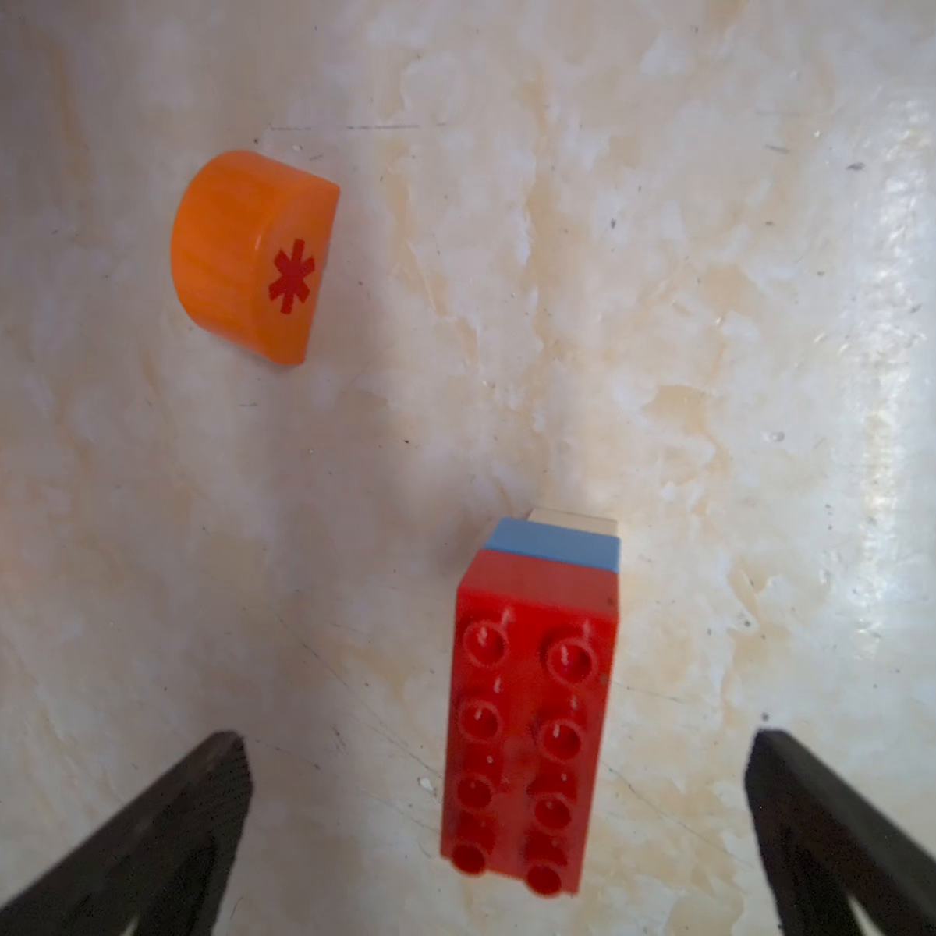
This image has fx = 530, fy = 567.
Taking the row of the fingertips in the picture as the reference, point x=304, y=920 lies below it.
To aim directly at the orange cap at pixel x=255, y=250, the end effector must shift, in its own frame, up.
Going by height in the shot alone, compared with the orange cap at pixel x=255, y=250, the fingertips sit lower.
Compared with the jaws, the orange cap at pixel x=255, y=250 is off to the left.
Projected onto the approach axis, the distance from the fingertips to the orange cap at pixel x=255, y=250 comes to 110 millimeters.
